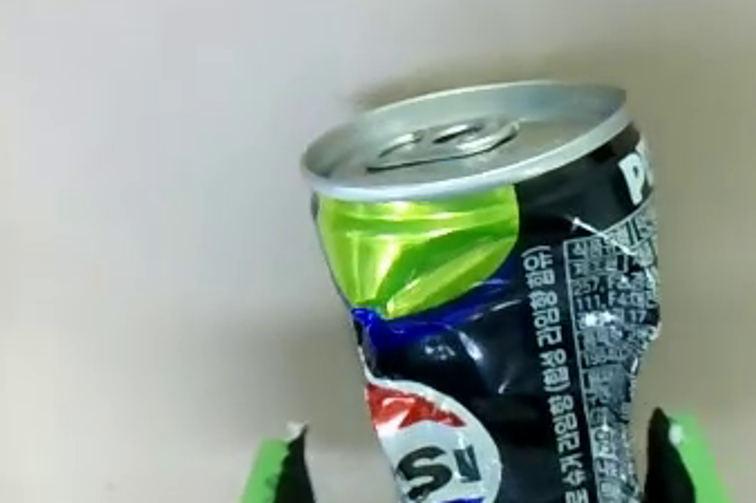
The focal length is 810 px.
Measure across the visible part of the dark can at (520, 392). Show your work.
True size ≈ 4.1 cm
Edges: (374, 424), (638, 367)
Size in pixels = √((638 - 374)² + (424 - 367)²) = 270 px
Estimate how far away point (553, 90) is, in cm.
12.8
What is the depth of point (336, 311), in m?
0.163
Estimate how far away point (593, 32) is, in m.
0.140
